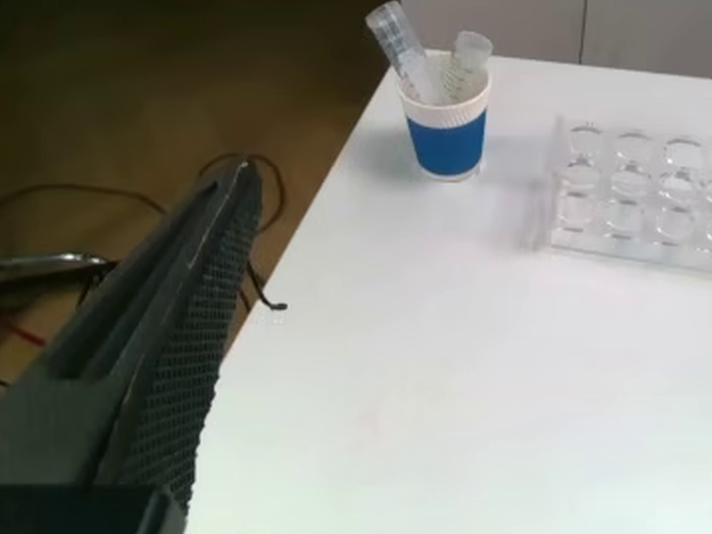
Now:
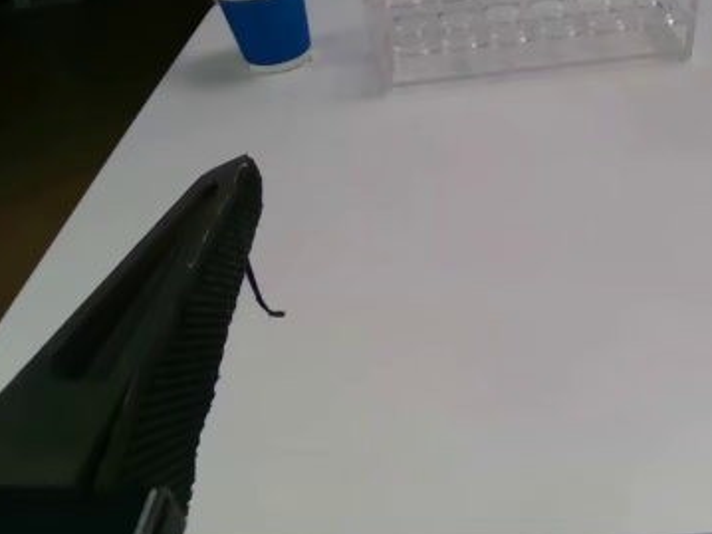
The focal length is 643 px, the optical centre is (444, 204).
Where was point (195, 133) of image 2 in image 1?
[360, 242]
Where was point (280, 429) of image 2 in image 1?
out of view
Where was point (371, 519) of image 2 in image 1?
out of view
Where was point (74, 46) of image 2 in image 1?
out of view
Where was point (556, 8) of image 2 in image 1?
out of view
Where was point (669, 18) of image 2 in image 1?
out of view
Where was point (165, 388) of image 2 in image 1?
on the gripper
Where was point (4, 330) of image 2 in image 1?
hidden
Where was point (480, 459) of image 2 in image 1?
out of view
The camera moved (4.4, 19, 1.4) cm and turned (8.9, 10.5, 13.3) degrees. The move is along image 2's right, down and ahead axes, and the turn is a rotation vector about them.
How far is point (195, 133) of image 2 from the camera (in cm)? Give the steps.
Same point in image 1: (360, 242)
Lens distortion: small
With the camera's turn undone = (360, 242) rotated by (-8.9, -10.5, -13.3) degrees = (257, 381)
Disparity in y = 381 - 133 = 248 px
Pixels from centre = 381 - 204 = 177 px
Depth = (focal length · move down - pixels from centre · move ahead) / disparity = (643 · 19 - 177 · 1.4) / 248 = (12217 - 247.8) / 248 = 11969.2 / 248 = 48.3 cm
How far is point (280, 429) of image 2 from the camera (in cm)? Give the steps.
Same point in image 1: out of view, so can't triangulate
Estimated depth ≈ 28.3 cm
